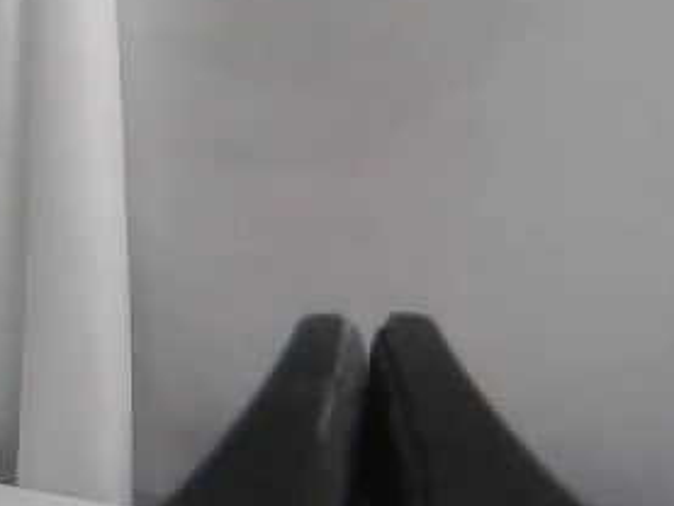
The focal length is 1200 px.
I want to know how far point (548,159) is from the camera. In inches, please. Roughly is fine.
I'd say 27 inches.
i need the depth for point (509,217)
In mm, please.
Somewhere near 697 millimetres.
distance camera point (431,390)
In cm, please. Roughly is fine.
Maybe 10 centimetres.
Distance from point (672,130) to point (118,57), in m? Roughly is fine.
Roughly 0.36 metres in a straight line.
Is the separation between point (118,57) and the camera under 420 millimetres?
No
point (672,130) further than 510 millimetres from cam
Yes
